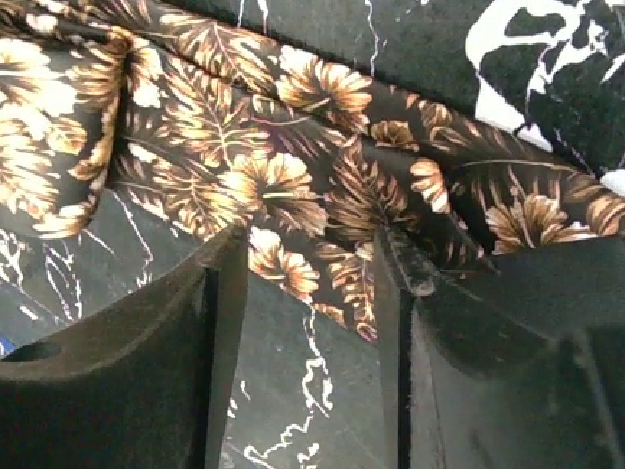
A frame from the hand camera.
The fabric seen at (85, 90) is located 2.5 in from the end effector's fingertips.
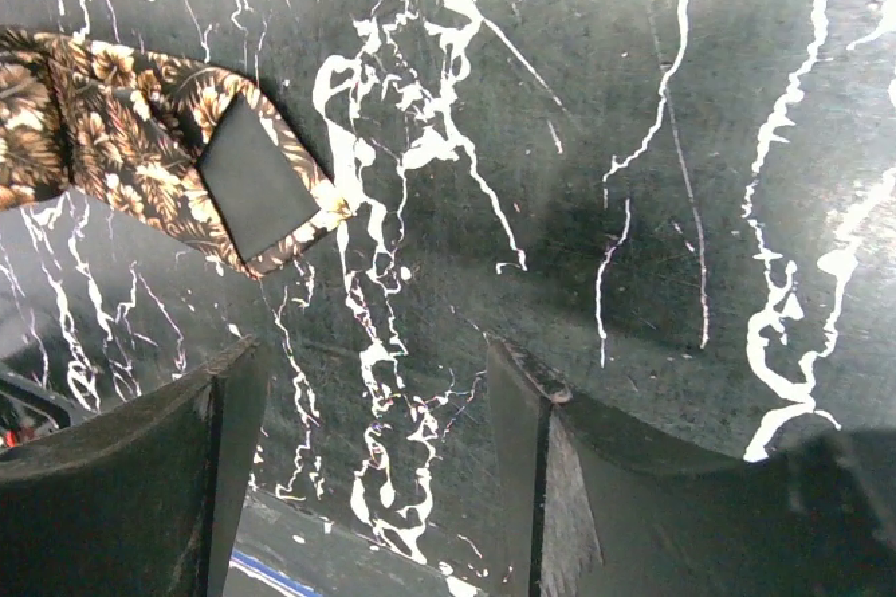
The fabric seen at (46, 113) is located 7.2 in from the end effector's fingertips.
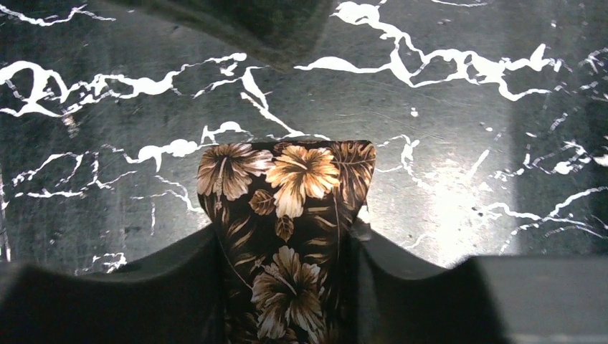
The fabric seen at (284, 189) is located 1.9 in from the end effector's fingertips.
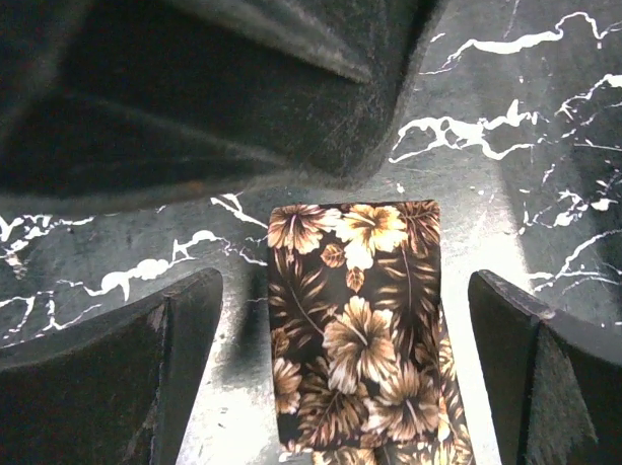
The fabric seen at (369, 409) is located 1.8 in from the end effector's fingertips.
